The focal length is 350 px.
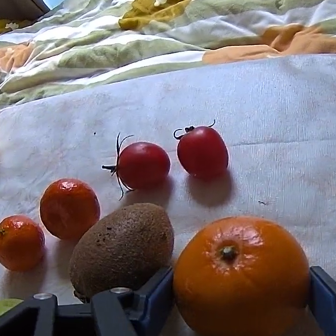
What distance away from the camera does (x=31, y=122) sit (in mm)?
363

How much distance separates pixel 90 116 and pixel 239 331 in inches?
10.19

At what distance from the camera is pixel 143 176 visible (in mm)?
223

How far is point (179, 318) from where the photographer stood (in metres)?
0.162

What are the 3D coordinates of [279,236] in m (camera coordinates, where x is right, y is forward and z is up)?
(0.039, 0.118, -0.024)

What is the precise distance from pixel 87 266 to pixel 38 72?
2.872ft

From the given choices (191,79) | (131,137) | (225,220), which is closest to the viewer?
(225,220)

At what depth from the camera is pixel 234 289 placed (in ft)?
0.355

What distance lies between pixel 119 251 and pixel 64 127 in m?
0.203

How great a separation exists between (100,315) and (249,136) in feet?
0.586

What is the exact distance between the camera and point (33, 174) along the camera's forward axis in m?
0.293

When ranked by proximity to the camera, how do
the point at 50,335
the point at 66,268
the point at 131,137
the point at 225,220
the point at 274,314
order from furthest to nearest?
the point at 131,137 → the point at 66,268 → the point at 225,220 → the point at 274,314 → the point at 50,335

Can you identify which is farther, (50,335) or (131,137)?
(131,137)

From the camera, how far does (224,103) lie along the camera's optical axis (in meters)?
0.271

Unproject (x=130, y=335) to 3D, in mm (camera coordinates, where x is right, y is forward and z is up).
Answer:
(-10, 74, -38)

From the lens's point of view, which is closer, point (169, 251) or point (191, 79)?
point (169, 251)

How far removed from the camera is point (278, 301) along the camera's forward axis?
0.107 m

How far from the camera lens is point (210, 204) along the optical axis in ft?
0.680

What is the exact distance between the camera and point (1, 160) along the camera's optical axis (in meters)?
0.333

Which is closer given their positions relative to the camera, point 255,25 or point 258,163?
point 258,163

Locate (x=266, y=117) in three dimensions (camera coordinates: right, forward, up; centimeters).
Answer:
(7.0, 24.5, 3.7)

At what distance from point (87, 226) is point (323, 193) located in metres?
0.142
